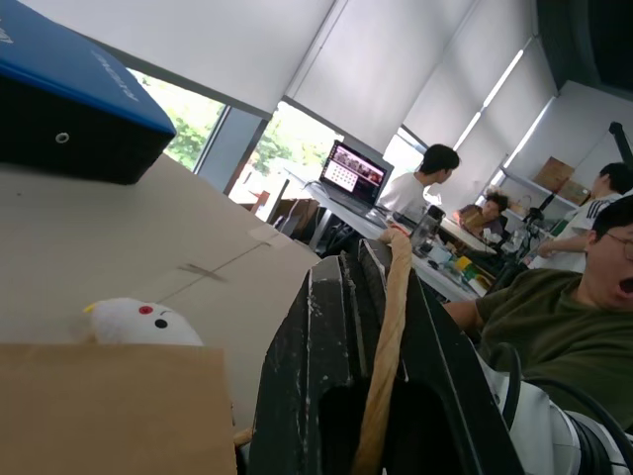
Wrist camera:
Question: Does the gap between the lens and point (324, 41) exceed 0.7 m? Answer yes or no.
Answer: Yes

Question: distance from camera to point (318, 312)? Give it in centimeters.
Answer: 6.8 cm

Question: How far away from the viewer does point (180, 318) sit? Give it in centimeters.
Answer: 28.9 cm

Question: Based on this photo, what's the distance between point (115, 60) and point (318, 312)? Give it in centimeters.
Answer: 62.0 cm

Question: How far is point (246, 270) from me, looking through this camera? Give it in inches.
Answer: 20.5 in

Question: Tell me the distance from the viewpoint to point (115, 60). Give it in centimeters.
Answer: 54.9 cm

